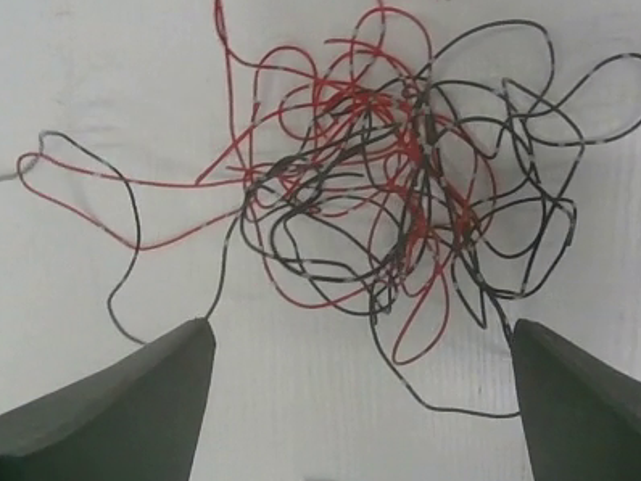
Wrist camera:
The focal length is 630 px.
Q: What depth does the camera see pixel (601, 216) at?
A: 10.2 in.
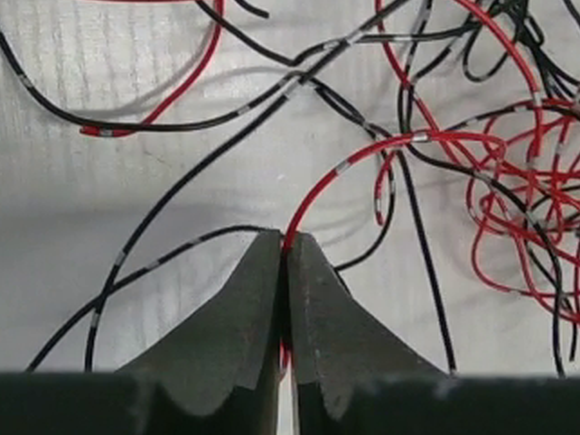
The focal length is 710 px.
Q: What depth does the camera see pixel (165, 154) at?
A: 6.1 in.
